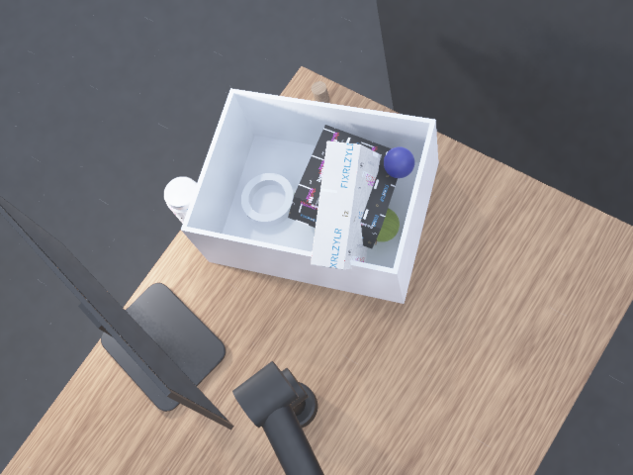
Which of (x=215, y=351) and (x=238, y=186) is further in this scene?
(x=238, y=186)

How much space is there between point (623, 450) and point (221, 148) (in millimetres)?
1221

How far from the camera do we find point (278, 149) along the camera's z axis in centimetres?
162.3

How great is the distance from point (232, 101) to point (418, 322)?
54.9 centimetres

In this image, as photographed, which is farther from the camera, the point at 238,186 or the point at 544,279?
the point at 238,186

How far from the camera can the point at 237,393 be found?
1.03 metres

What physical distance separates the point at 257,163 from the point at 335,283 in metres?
0.33

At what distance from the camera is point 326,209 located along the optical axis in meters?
1.29

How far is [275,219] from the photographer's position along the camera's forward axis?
1.54 meters

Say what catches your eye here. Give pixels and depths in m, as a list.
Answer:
- cylinder (320, 92): 1.604 m

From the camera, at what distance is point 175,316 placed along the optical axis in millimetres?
1516

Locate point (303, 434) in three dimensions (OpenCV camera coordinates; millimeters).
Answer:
(-18, 267, 1051)

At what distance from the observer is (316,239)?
1.29 metres

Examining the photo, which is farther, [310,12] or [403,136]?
[310,12]

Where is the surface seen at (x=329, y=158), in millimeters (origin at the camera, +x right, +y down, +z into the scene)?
(22, -130, 1287)

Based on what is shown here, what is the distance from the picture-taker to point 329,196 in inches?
50.66

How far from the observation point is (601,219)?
1450 millimetres

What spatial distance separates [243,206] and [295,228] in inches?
4.45
